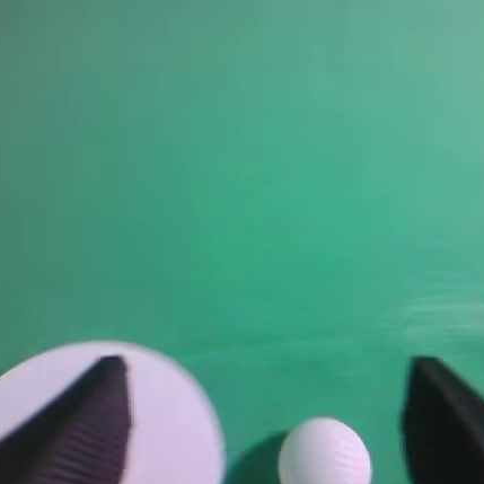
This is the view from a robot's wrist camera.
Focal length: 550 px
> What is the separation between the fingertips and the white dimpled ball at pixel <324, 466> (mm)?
The white dimpled ball at pixel <324, 466> lies roughly 128 millimetres from the fingertips.
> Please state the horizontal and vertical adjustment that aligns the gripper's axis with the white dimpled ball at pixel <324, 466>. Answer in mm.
To line the gripper up with the white dimpled ball at pixel <324, 466> in its own frame, it should move 23 millimetres to the right and 94 millimetres down.
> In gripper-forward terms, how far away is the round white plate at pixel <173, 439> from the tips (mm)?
Moving straight along its axis, the tool tip reaches the level of the round white plate at pixel <173, 439> after 101 millimetres.
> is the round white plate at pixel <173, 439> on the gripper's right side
No.
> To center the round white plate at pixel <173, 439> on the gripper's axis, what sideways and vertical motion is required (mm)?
Aligning the claw with the round white plate at pixel <173, 439> in the gripper's frame takes 43 millimetres to the left and 94 millimetres down.
